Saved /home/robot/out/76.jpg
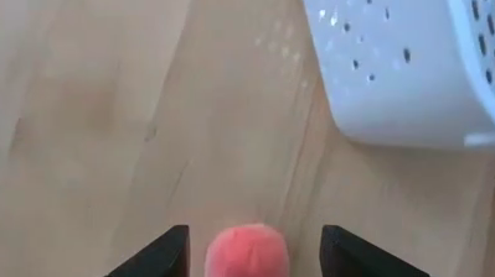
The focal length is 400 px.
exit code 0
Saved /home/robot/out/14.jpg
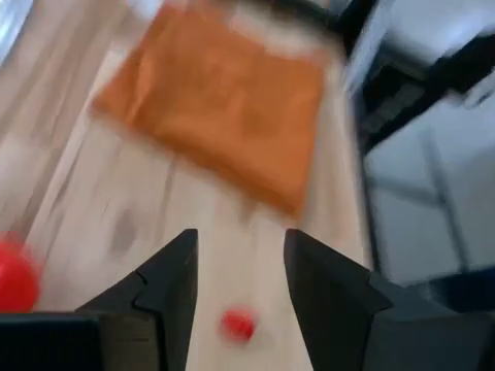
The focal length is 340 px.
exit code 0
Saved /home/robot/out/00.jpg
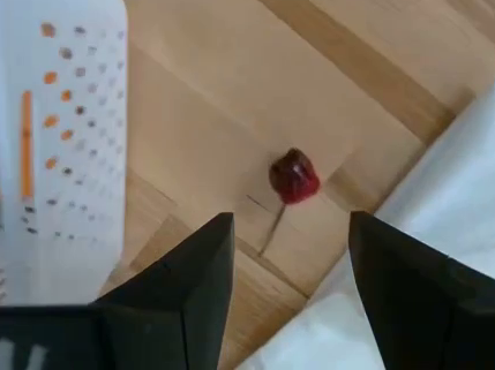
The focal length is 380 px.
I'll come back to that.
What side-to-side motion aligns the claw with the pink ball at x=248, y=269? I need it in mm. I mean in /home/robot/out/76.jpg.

3 mm to the left

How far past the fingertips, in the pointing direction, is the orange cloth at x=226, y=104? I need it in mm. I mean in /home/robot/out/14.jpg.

~280 mm

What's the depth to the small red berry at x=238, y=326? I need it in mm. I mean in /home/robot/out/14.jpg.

~252 mm

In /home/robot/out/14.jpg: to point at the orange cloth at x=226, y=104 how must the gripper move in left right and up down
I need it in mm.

1 mm to the left / 17 mm up

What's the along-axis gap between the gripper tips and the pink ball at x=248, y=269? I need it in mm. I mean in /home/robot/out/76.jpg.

~19 mm

